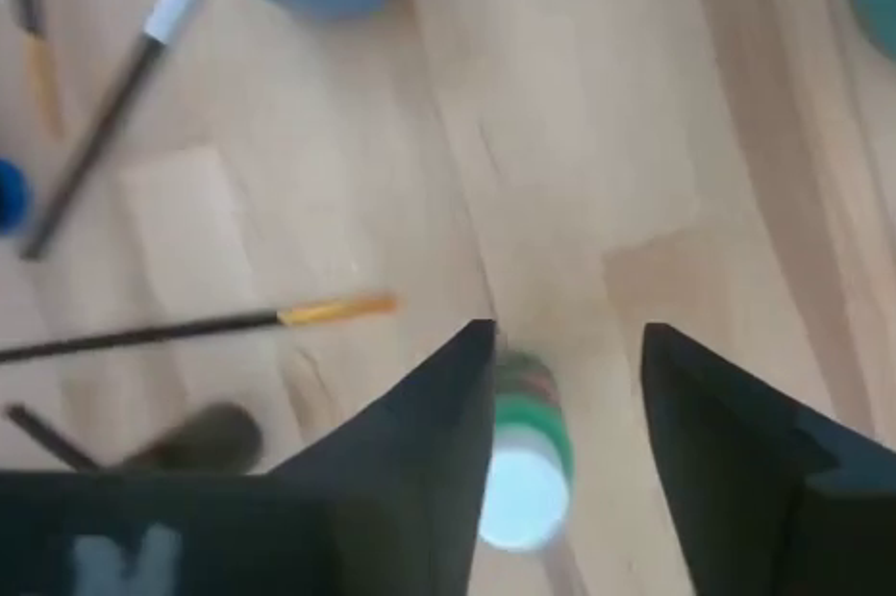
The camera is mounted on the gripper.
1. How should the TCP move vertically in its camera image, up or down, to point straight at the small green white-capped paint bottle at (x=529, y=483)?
Down.
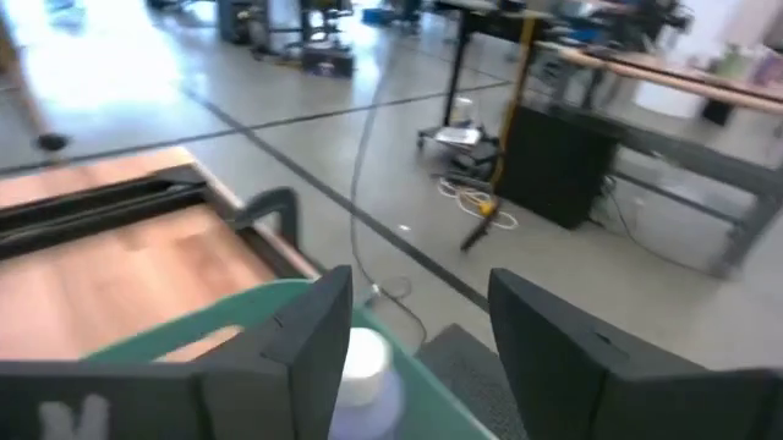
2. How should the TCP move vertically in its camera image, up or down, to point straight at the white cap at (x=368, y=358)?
Down.
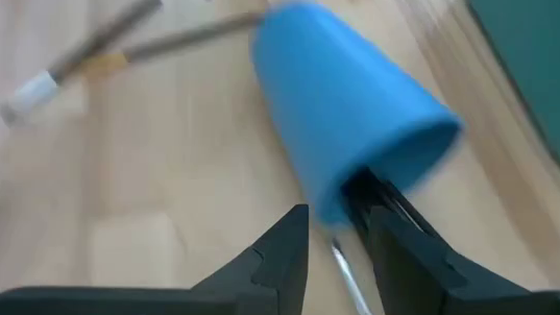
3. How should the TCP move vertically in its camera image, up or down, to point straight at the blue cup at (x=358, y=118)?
Up.
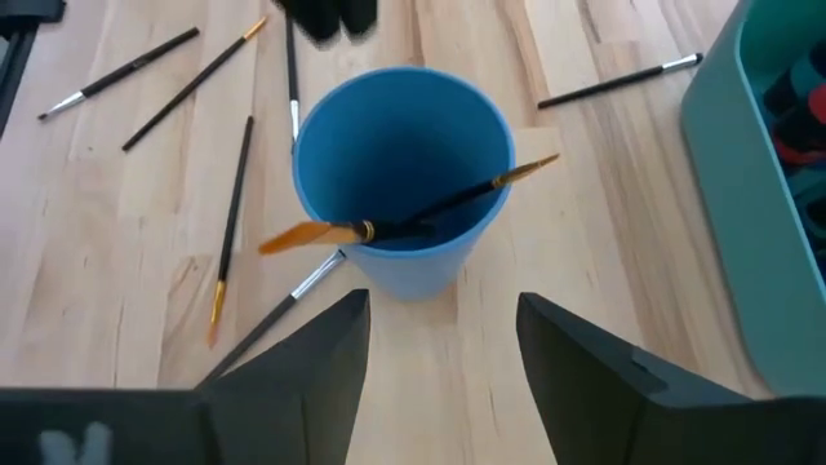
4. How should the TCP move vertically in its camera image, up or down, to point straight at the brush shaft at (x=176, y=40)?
Up.
